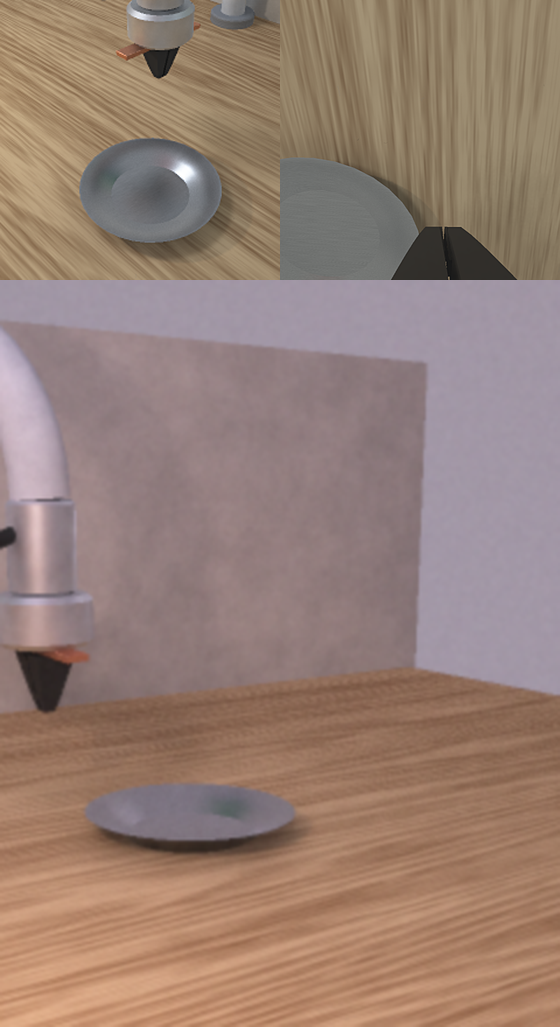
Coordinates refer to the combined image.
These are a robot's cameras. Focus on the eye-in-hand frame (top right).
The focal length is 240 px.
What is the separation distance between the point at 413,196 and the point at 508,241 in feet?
0.322

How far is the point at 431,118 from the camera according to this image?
0.181 m

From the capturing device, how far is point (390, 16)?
157 millimetres

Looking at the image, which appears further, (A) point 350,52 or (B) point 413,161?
(B) point 413,161

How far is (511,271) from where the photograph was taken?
0.234 meters

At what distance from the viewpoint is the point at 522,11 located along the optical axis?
0.156 metres

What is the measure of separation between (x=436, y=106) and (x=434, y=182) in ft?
0.209

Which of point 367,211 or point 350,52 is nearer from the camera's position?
point 350,52

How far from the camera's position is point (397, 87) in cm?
17.3

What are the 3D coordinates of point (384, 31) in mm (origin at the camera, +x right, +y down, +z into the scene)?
(-23, -71, 161)

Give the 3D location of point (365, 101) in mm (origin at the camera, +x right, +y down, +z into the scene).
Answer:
(-39, -28, 177)

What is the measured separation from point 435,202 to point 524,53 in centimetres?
13.2

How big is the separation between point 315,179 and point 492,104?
0.144m

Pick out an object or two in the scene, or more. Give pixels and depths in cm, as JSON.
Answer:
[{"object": "plate", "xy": [310, 223], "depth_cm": 21.0}]

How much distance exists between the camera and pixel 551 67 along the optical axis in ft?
0.551

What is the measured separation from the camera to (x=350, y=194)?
0.196 meters

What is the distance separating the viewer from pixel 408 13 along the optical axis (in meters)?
0.157
